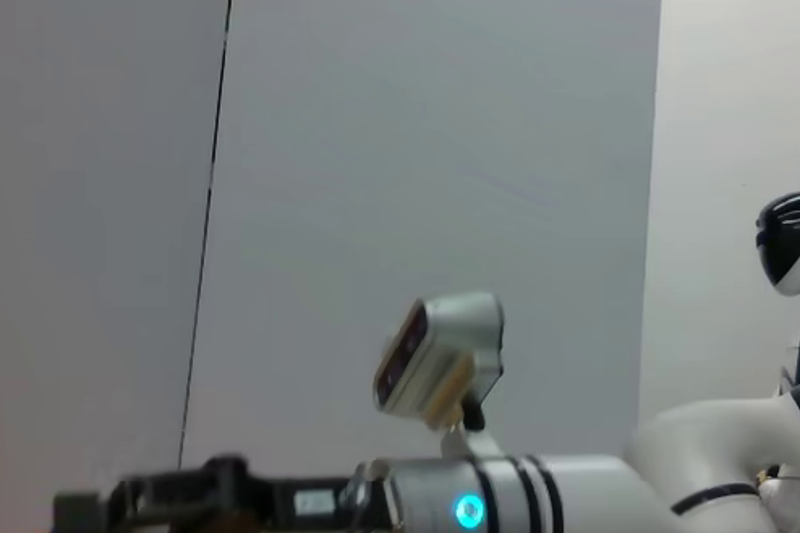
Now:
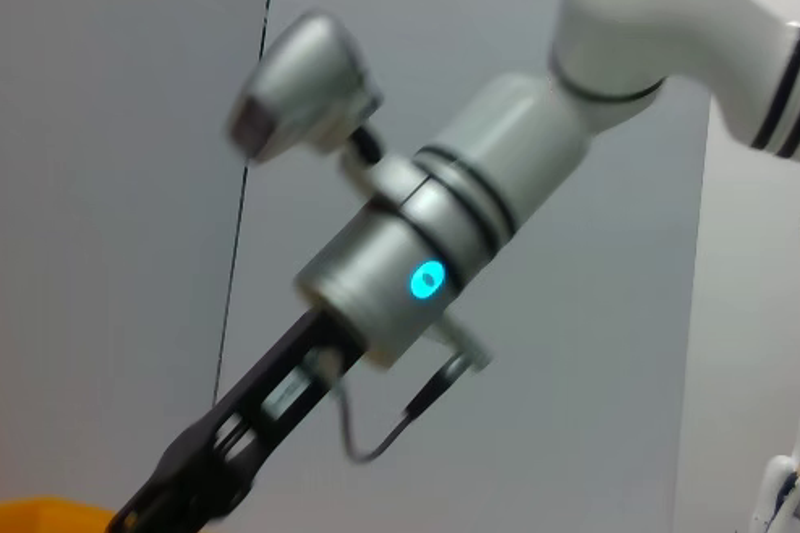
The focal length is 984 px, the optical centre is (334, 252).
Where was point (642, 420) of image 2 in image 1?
[599, 437]
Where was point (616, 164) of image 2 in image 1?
[566, 190]
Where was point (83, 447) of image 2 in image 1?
[53, 486]
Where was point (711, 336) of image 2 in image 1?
[673, 346]
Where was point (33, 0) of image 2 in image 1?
out of view
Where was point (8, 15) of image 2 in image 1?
out of view
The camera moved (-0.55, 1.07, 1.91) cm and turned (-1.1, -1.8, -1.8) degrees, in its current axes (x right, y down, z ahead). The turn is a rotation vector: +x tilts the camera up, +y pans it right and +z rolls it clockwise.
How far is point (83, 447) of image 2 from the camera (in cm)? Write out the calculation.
Match in image 1: (53, 486)
Lens distortion: small
Without the rotation = (53, 486) rotated by (1.1, 1.8, 1.8) degrees = (80, 456)
Shift in y = 456 - 447 = 9 px, too small to triangulate
Depth by eye ≈ 73.5 cm
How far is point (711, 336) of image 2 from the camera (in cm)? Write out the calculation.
Match in image 1: (673, 346)
Lens distortion: small
Without the rotation = (673, 346) rotated by (1.1, 1.8, 1.8) degrees = (704, 339)
Shift in x = 704 - 711 = -7 px, too small to triangulate
Depth by eye ≈ 240.8 cm
